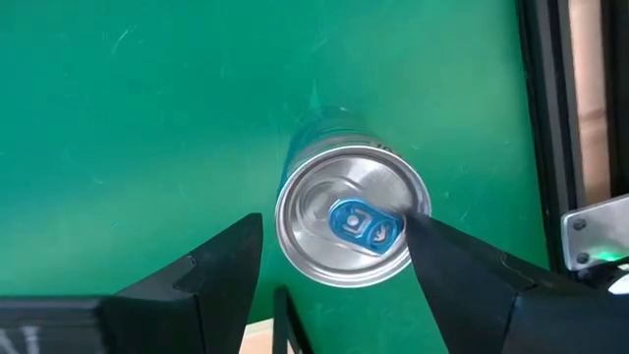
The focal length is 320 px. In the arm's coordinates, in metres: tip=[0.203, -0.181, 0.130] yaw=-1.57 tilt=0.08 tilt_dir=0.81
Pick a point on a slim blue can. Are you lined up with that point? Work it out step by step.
Slim blue can: pixel (351, 228)
Where the gripper would land: (345, 230)
Error right in the image ≈ 0.002 m
Error up in the image ≈ 0.000 m
Image right, in the arm's axes = (cos(yaw), sin(yaw)) = (cos(-1.57), sin(-1.57)) = (0.001, -1.000)
Image up, in the arm's axes = (-sin(yaw), cos(yaw)) = (1.000, 0.001)
Move = error right × image right + error up × image up = 0.002 × (0.001, -1.000) + 0.000 × (1.000, 0.001) = (0.000, -0.002) m
Target = tip + move = (0.203, -0.181) + (0.000, -0.002) = (0.203, -0.183) m
Length of the move = √(0.000² + (-0.002)²) = 0.002 m
Lined up (within 0.02 m)? 0.002 < 0.02, so yes
